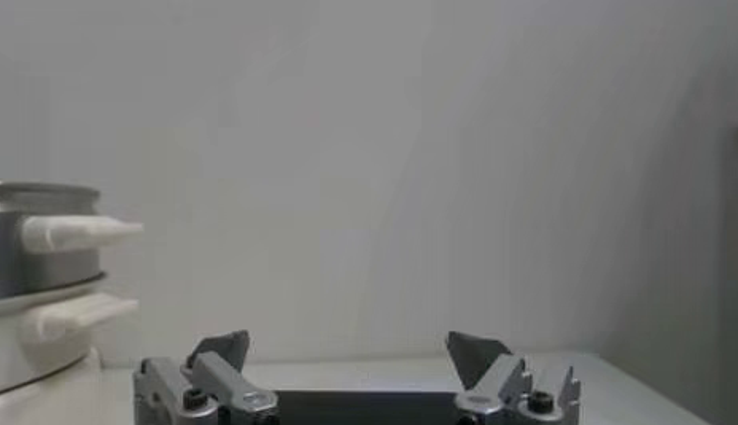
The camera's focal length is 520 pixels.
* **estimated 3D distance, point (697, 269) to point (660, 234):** 7.1 centimetres
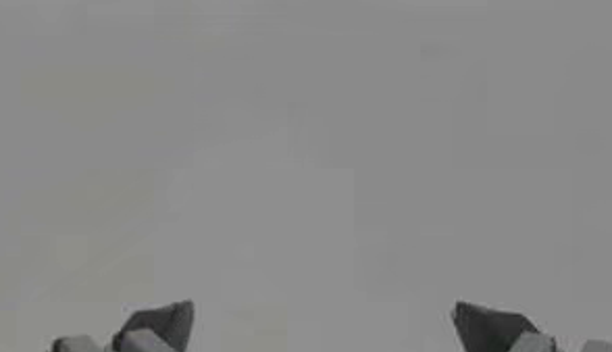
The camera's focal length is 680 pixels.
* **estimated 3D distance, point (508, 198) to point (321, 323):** 15.7 centimetres
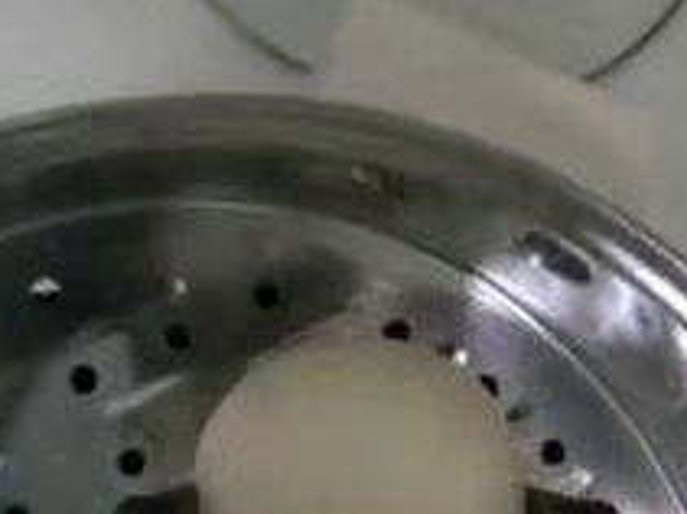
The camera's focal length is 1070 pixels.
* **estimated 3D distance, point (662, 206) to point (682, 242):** 1.7 centimetres
